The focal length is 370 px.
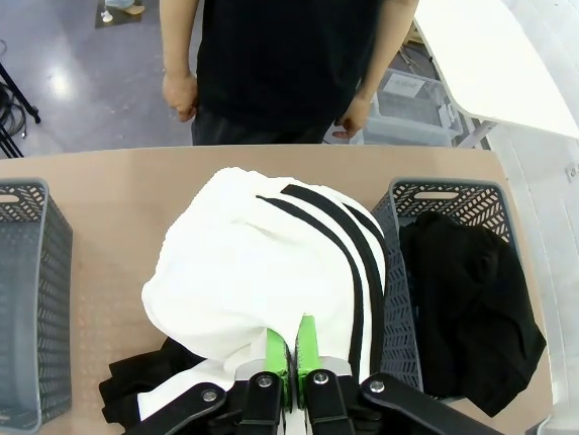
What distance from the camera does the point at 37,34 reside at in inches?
62.76

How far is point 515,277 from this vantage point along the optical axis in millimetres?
400

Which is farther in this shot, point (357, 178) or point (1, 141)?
point (1, 141)

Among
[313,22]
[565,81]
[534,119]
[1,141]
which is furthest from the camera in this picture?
[565,81]

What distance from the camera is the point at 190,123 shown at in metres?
1.586

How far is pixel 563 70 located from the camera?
1335 millimetres

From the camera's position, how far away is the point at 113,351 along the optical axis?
0.434 m

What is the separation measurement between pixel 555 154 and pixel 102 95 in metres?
2.241

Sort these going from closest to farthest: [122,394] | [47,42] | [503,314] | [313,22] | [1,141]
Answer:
[503,314], [122,394], [313,22], [1,141], [47,42]

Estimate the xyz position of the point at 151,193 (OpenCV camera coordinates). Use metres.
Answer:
(-0.209, -0.036, 0.527)

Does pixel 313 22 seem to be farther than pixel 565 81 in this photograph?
No

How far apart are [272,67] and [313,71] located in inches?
2.89

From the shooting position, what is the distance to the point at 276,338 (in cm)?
13.2

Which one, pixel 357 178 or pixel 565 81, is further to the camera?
pixel 565 81

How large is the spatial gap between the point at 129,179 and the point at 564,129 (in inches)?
46.63

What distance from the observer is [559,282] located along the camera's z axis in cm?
144.8

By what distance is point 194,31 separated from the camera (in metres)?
1.796

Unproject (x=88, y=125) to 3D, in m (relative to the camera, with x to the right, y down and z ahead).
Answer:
(-0.917, -0.419, 1.465)

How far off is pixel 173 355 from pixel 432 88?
6.790ft

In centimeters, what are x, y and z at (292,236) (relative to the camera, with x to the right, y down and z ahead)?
(0.1, 0.8, 16.5)

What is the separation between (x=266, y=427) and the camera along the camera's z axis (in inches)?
3.10

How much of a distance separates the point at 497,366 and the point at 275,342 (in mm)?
353

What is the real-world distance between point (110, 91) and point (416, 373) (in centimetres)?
173.8
